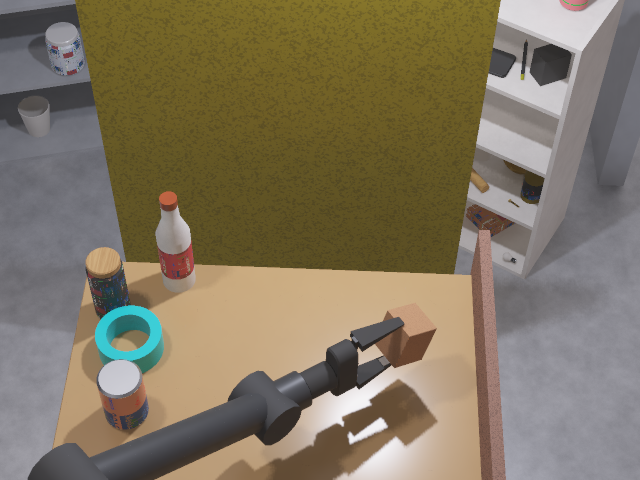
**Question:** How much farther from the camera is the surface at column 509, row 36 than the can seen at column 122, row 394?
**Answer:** About 2.7 feet.

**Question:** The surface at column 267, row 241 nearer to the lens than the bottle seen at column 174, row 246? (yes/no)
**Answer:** no

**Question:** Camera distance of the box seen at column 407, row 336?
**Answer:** Its depth is about 6.2 feet.

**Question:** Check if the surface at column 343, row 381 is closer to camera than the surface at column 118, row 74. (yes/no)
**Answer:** yes

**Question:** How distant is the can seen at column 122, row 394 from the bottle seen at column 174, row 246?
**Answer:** 0.9 feet or so.

